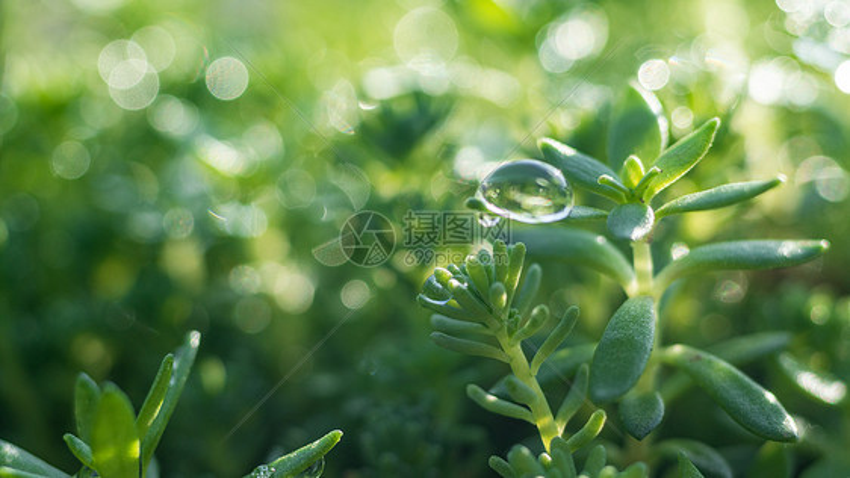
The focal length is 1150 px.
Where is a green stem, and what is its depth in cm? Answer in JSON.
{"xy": [534, 386], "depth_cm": 7.1}
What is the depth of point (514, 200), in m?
0.08
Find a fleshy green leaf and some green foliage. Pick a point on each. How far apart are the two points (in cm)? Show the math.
Fleshy green leaf: pixel (741, 257), depth ≈ 7.5 cm
Green foliage: pixel (623, 350), depth ≈ 6.9 cm
Offset across the image ≈ 1.0 cm
Depth offset = 7.5 - 6.9 = 0.6 cm
Total distance = sqrt(offset across the image^2 + depth offset^2) = sqrt(1.0^2 + 0.6^2) = 1.2 cm
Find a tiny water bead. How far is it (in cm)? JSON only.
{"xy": [527, 192], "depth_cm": 7.7}
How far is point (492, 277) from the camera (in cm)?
6.9
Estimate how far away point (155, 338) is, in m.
0.11
